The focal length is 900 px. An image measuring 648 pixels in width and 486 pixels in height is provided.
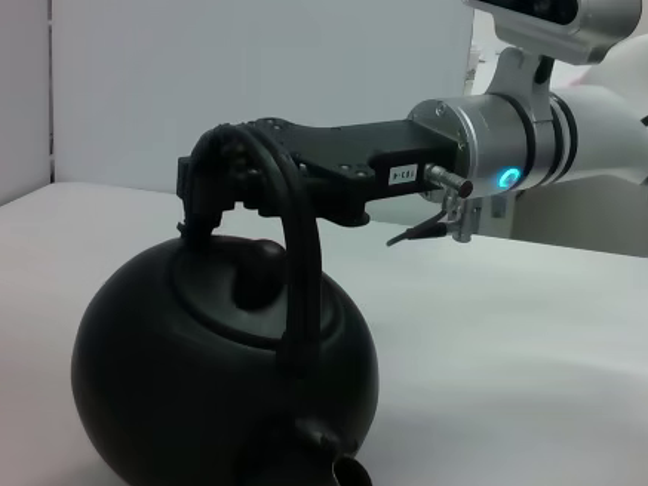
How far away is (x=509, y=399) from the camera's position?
0.532 meters

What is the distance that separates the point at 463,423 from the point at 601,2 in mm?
234

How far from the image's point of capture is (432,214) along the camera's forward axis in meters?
0.854

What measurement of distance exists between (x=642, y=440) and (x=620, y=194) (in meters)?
1.911

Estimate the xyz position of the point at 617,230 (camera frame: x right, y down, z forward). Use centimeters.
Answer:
(76.1, -3.3, 234.6)

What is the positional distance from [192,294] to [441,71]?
50.1 cm

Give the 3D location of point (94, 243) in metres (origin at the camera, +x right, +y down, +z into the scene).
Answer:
(-0.186, 0.000, 0.737)

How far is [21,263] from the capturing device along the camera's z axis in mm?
686

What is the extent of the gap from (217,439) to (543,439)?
0.730ft

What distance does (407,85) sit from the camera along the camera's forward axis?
0.812 metres

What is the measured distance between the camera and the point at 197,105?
0.855 meters

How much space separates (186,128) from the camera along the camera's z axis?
0.864 metres

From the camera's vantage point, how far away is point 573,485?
45.2 centimetres

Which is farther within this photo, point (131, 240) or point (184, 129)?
point (184, 129)

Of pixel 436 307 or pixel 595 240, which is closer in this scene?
pixel 436 307

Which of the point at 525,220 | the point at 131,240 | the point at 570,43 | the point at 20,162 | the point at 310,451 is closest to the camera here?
the point at 310,451

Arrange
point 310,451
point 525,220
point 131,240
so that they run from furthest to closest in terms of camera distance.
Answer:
point 525,220 > point 131,240 > point 310,451

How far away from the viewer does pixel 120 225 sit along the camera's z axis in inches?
30.81

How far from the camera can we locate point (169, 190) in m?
0.887

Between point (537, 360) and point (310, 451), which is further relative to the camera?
point (537, 360)

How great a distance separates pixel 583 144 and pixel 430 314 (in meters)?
0.206

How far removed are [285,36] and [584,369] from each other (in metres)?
0.414

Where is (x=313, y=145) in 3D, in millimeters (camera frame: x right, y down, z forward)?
(-5, -44, 403)
